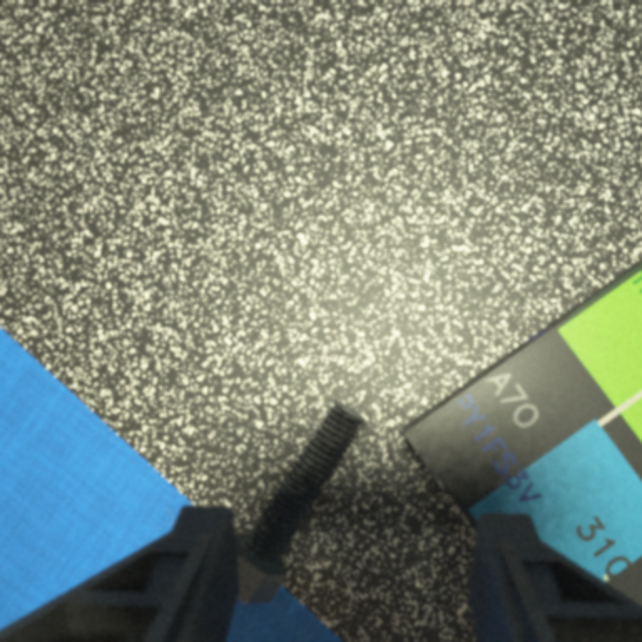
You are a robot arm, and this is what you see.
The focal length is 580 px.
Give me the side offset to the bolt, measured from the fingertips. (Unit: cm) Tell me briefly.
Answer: It comes to 2.0cm left.
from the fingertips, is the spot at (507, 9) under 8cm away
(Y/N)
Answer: N
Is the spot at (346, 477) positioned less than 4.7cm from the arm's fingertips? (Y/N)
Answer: N
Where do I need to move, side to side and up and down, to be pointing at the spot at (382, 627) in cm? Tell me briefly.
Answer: Go 0.7cm right and 7.7cm down.
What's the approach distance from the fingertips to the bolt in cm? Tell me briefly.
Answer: Approximately 5.8cm.
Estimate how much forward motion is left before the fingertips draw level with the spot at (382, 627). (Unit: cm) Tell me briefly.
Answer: 5.1cm ahead.
